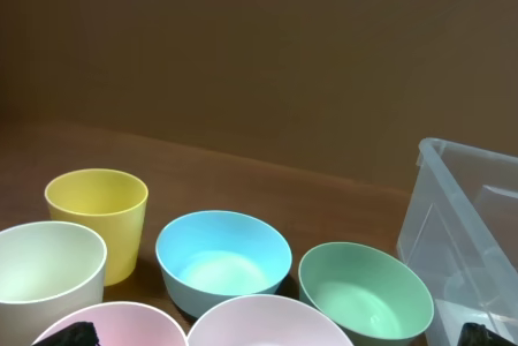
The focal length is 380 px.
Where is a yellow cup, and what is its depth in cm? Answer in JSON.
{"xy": [96, 196], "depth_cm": 33.4}
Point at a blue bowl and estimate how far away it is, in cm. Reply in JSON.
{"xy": [223, 253], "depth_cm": 38.8}
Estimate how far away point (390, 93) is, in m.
0.560
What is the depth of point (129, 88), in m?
0.585
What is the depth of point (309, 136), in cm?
60.1
